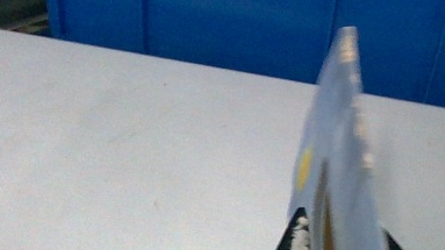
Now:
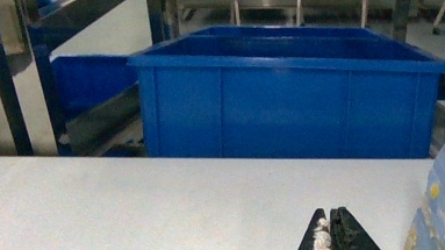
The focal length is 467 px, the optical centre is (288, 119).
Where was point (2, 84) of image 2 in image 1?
out of view
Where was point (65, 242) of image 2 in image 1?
out of view
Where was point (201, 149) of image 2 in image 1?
[115, 35]
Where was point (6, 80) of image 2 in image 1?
out of view
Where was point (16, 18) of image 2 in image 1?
out of view
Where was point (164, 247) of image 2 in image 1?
out of view
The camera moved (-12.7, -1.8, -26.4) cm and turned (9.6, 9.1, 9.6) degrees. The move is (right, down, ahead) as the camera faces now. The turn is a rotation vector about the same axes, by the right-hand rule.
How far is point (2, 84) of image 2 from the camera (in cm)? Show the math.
In image 1: out of view, so can't triangulate
Depth ≈ 63.3 cm
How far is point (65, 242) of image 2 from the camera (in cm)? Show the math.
In image 1: out of view, so can't triangulate
Depth ≈ 50.4 cm
